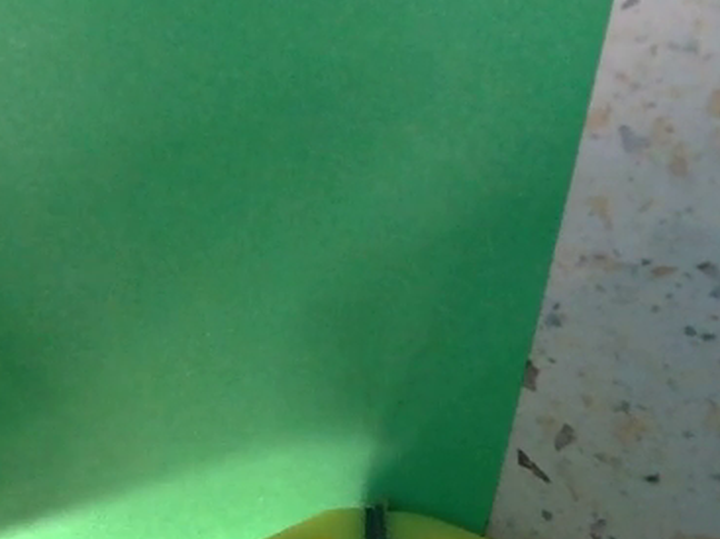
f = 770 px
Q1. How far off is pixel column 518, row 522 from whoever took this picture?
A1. 83 millimeters

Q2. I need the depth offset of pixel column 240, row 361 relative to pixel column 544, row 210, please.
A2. 23 millimeters

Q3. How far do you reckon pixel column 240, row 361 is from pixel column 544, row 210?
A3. 43 millimeters

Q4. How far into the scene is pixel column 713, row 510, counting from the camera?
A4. 71 millimeters

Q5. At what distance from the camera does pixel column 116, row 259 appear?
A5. 104 millimeters

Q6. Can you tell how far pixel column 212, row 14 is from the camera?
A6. 83 millimeters

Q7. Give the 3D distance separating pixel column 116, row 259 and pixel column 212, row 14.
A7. 37 millimeters

